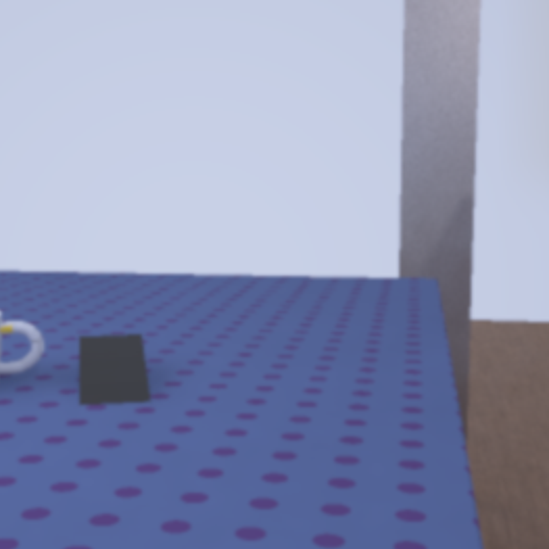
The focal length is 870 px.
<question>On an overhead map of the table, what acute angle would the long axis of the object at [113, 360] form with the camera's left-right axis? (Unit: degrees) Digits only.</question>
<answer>78</answer>
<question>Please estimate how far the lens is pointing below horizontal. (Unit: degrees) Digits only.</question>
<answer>8</answer>
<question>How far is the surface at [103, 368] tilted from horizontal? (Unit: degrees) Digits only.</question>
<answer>16</answer>
